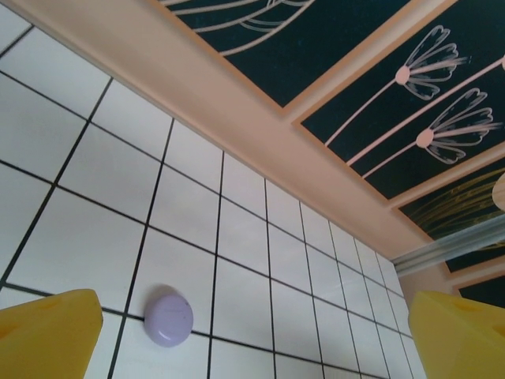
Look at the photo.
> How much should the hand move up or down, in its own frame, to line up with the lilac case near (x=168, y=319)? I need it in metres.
0.166 meters down
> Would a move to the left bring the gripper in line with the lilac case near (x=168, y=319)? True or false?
True
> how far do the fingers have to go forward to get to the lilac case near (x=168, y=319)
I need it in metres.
0.140 meters
